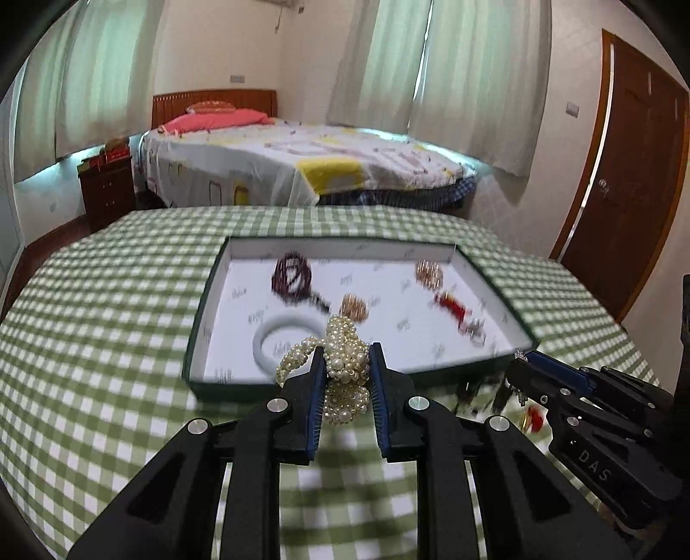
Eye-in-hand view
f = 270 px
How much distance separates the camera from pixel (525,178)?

About 1.34 meters.

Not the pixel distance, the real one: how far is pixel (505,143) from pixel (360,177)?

About 1.25 meters.

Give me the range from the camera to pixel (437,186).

About 1.17 meters.

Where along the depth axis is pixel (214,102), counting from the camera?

About 1.60 meters.

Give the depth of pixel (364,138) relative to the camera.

About 1.38 meters.

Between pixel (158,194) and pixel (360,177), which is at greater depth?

Pixel (158,194).

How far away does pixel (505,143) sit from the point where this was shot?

About 1.26 meters.

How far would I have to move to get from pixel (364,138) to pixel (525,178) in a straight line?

About 1.08 meters.

